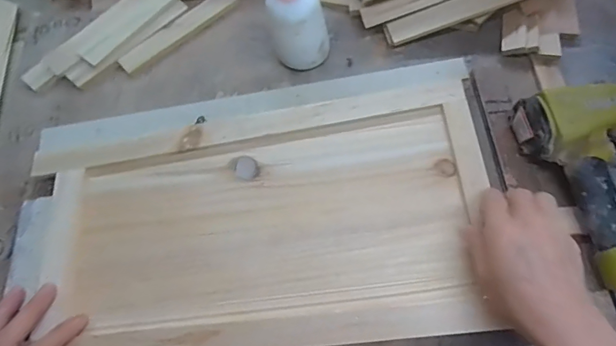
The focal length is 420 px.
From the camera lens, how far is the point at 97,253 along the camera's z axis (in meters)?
0.434

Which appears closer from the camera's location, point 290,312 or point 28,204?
point 290,312

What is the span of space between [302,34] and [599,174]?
324 millimetres

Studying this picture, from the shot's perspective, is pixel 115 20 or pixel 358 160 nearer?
pixel 358 160

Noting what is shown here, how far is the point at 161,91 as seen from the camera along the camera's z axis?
513mm

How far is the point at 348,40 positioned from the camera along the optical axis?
1.646 ft

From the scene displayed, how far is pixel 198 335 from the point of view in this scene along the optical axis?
0.392 meters

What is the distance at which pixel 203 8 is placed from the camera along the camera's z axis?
546 mm

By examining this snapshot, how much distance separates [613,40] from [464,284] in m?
0.351

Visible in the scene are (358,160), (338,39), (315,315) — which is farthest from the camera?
(338,39)

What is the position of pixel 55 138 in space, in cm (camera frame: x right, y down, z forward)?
(-26.0, -3.9, 49.0)

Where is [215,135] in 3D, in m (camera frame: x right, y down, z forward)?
(-0.093, -0.041, 0.462)

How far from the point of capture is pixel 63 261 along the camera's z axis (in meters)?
0.436

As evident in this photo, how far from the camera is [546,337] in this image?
0.923 feet

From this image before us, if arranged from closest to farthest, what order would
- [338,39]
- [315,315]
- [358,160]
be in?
1. [315,315]
2. [358,160]
3. [338,39]

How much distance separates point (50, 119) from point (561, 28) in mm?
605

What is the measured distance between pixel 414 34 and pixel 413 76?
0.198 ft

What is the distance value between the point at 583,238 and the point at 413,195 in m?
0.169

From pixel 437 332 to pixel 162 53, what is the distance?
1.435 ft

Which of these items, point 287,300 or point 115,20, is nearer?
point 287,300

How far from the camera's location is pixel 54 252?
0.440m

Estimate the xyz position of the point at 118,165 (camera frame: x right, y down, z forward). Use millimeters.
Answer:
(-186, -9, 462)

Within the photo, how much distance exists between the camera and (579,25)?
466 mm
